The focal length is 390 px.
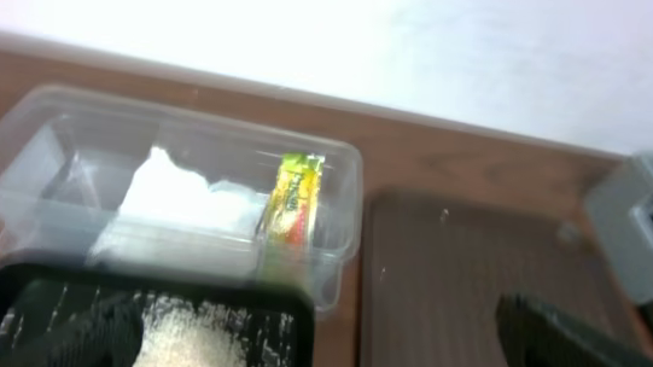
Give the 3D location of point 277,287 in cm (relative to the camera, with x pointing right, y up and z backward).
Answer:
(-4.6, -9.6, -36.3)

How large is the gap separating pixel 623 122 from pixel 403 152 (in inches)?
14.04

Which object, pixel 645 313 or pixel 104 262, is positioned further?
pixel 645 313

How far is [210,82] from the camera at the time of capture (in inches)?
22.71

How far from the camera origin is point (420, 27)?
0.52 metres

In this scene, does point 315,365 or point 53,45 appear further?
point 53,45

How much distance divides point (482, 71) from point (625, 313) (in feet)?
1.13

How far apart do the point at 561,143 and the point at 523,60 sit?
0.611 ft

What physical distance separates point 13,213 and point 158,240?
0.11m

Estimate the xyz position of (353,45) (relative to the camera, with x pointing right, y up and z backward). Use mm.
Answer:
(37, 193, -543)

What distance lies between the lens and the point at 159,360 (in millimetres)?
326

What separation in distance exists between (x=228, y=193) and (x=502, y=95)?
427 mm

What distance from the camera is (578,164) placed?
0.62 m

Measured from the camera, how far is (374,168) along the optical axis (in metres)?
0.53

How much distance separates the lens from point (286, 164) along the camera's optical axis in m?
0.40

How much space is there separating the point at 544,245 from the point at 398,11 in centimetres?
35.0

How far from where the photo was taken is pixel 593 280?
47.3cm

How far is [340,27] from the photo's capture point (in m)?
0.53

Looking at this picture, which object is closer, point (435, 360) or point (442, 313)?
point (435, 360)

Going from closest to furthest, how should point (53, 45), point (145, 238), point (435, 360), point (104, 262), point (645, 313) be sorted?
point (145, 238) → point (104, 262) → point (435, 360) → point (645, 313) → point (53, 45)

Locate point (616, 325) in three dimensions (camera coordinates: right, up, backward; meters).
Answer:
(0.319, -0.156, -0.439)

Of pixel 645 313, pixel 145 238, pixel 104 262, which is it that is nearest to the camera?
pixel 145 238

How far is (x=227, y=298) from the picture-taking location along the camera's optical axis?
1.206ft
